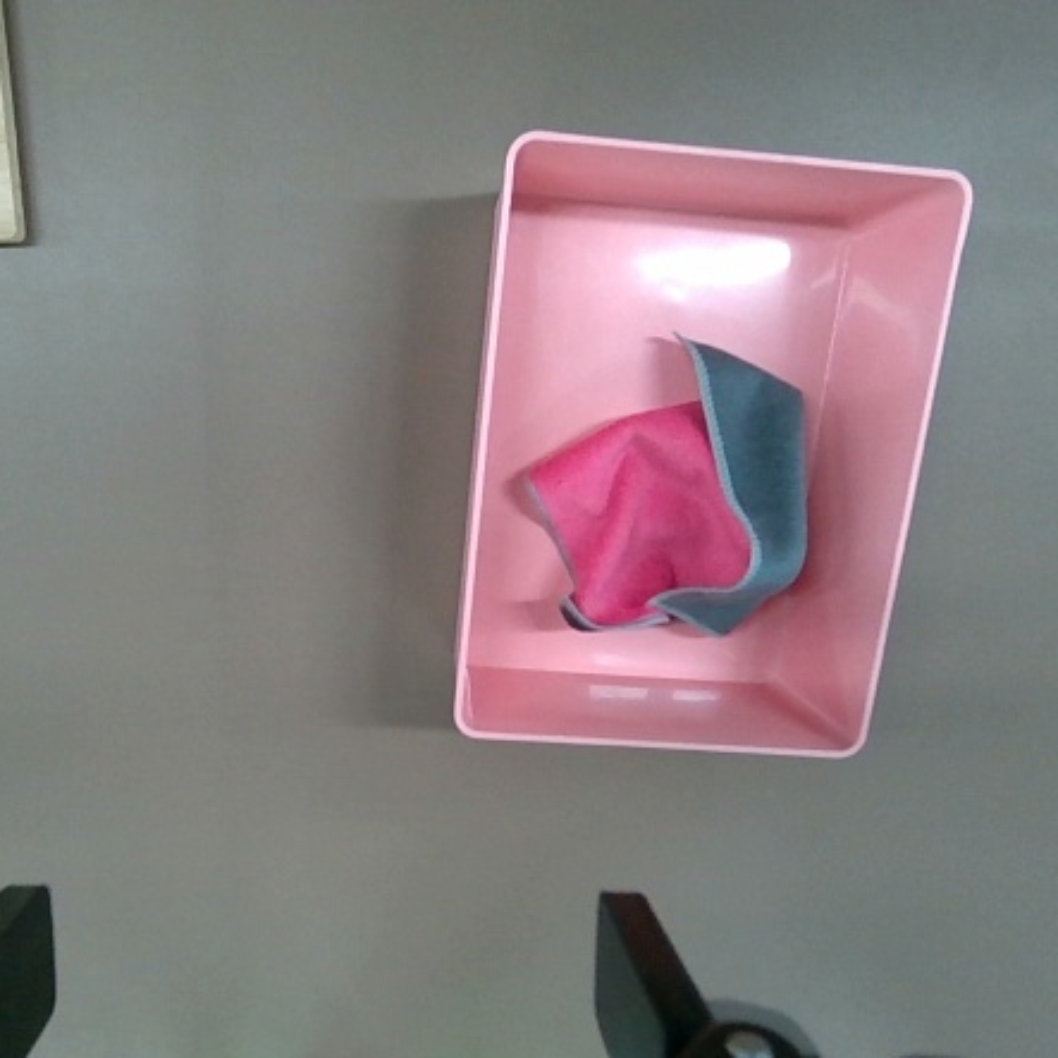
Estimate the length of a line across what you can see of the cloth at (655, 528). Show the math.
Actual size ≈ 18.9 cm
Opposite edges: (561, 604), (803, 410)
Apparent size = √((803 - 561)² + (604 - 410)²) = 310 px
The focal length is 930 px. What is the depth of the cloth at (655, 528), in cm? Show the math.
Distance = focal length × actual size / apparent size = 930 × 18.9 / 310 = 56.7 cm
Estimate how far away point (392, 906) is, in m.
0.659
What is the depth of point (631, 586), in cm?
58.1
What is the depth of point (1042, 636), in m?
0.628
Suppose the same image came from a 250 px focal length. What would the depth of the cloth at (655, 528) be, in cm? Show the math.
Distance = focal length × actual size / apparent size = 250 × 18.9 / 310 = 15.2 cm
